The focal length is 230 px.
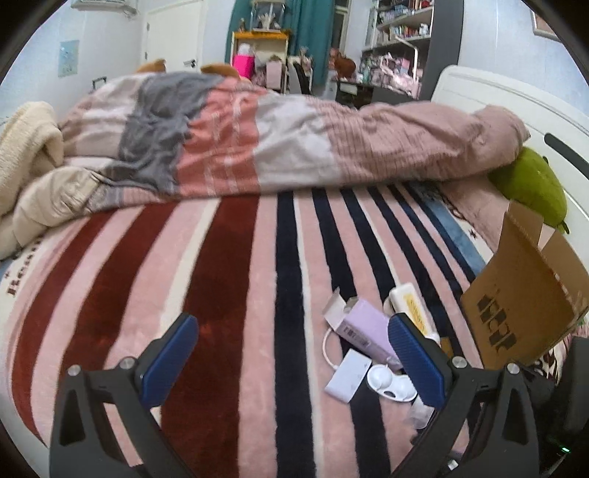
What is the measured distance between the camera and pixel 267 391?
6.89 inches

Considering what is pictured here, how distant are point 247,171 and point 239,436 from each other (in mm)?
401

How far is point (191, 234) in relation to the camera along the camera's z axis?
1.044ft

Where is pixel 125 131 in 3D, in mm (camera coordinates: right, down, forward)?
(-376, -261, 347)

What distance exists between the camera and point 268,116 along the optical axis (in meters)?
0.41

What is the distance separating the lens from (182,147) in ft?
1.20

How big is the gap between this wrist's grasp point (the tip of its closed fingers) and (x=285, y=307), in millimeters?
122

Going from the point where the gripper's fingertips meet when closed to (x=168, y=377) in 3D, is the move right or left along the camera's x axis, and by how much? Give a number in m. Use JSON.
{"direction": "left", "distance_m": 0.051}

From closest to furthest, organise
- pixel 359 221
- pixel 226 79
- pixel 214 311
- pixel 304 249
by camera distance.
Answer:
pixel 214 311, pixel 304 249, pixel 359 221, pixel 226 79

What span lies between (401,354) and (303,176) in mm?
380

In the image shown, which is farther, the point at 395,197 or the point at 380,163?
the point at 395,197

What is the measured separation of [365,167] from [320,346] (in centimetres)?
36.9

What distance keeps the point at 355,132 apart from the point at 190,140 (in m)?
0.33

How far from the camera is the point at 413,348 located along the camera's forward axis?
0.08 metres

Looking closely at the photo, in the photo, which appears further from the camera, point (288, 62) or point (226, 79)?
point (288, 62)

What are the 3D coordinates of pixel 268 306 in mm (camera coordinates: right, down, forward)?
(-29, 65, 246)

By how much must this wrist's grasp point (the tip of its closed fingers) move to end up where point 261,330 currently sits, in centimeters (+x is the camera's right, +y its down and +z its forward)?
(-3.3, 5.1, 9.2)

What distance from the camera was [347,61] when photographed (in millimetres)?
1593

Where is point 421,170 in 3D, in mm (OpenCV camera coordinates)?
(326, -200, 486)

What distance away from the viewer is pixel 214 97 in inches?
17.09

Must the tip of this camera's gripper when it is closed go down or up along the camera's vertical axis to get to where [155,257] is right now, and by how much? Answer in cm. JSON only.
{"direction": "up", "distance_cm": 2.3}

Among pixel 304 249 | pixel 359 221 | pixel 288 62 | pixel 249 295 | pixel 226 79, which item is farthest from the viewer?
pixel 288 62

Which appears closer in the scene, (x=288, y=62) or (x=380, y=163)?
(x=380, y=163)

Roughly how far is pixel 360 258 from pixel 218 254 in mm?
202

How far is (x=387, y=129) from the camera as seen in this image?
43.4 centimetres

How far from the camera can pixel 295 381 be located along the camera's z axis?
7.34 inches

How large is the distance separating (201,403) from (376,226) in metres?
0.38
